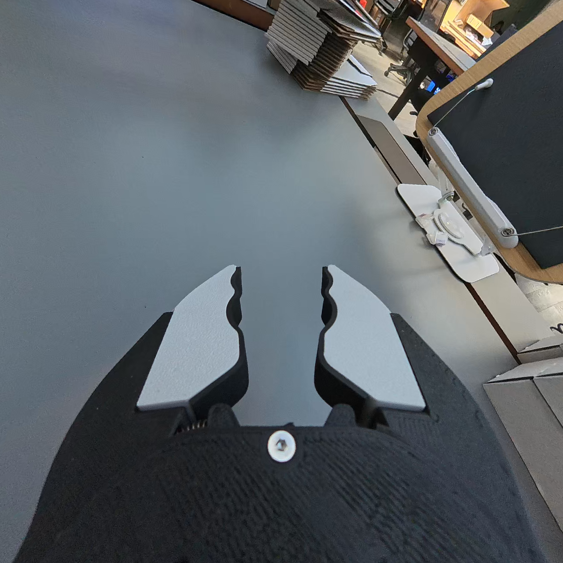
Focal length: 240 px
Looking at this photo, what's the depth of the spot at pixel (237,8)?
551 mm.

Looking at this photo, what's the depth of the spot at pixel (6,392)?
141 mm.

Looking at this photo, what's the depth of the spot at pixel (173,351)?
76 mm.

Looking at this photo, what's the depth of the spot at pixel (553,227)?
277 mm.

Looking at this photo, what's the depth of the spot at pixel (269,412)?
191 mm.

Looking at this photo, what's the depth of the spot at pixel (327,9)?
434 mm.

